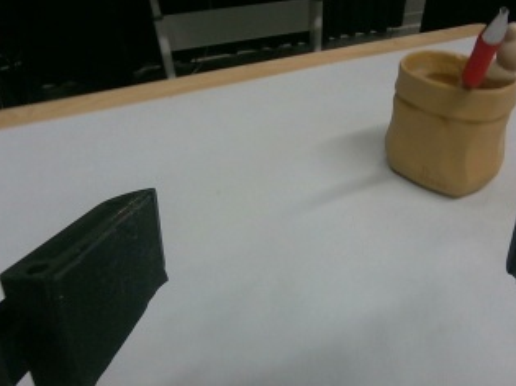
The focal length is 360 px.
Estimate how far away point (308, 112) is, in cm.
34.9
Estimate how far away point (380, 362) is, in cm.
16.2
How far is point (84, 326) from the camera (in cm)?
6.2
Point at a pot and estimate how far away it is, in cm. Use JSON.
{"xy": [449, 130], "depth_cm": 22.2}
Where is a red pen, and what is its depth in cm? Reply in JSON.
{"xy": [484, 48], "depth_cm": 18.9}
